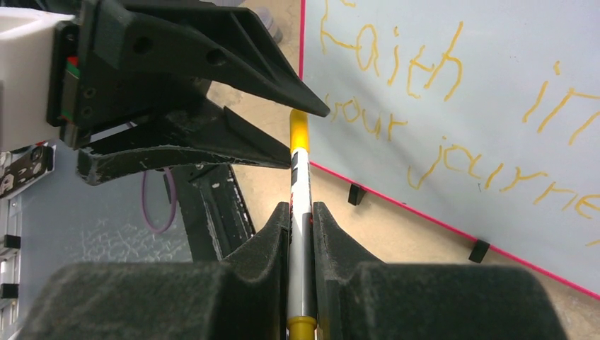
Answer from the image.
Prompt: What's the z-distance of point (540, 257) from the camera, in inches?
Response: approximately 12.3 inches

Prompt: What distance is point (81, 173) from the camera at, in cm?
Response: approximately 15.0 centimetres

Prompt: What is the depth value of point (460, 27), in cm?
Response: approximately 25.7 centimetres

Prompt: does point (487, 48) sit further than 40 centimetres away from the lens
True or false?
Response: false

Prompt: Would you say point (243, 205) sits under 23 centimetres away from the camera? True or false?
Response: false

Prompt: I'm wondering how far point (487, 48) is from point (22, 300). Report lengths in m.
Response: approximately 0.860 metres

